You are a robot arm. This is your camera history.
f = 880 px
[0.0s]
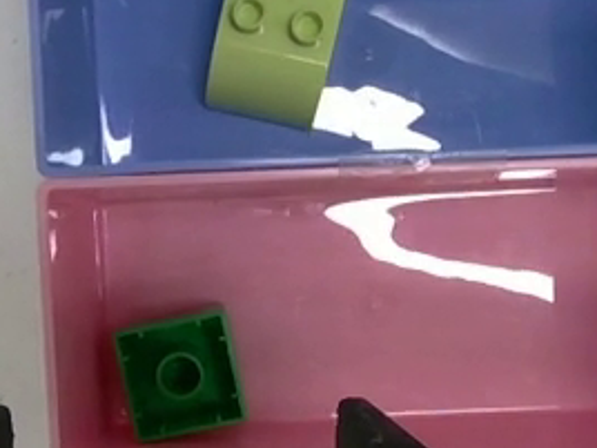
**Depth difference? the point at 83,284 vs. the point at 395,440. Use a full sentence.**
From the viewpoint, the point at 83,284 is farther than the point at 395,440 by approximately 4.4 inches.

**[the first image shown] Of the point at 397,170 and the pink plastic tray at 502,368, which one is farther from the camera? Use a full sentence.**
Of the pink plastic tray at 502,368 and the point at 397,170, the camera is farther from the pink plastic tray at 502,368.

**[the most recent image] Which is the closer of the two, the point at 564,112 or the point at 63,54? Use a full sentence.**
Of the point at 564,112 and the point at 63,54, the one in front from the camera's view is the point at 63,54.

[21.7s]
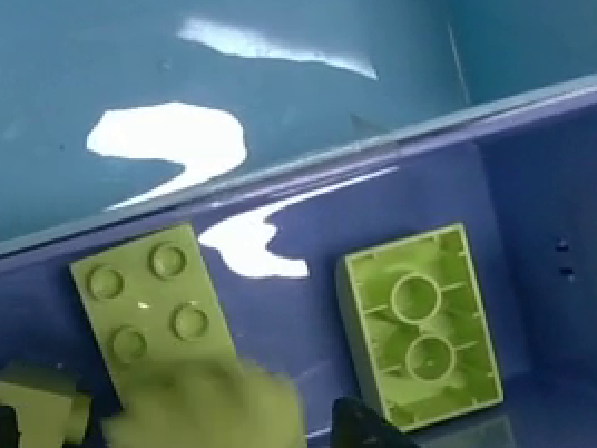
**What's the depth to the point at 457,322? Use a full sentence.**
The scene depth at the point at 457,322 is 9.0 inches.

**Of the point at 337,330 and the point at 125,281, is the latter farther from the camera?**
Nope

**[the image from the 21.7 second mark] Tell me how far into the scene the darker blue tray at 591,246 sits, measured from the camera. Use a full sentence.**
The z-distance from the camera to the darker blue tray at 591,246 is 8.2 inches.

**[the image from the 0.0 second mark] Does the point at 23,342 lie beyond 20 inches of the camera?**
Nope

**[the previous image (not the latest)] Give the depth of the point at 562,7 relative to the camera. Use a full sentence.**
From the look of it, the point at 562,7 is 10.5 inches from the camera.

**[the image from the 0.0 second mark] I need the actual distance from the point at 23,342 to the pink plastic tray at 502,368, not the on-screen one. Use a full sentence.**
The Euclidean distance from the point at 23,342 to the pink plastic tray at 502,368 measures 5.7 inches.

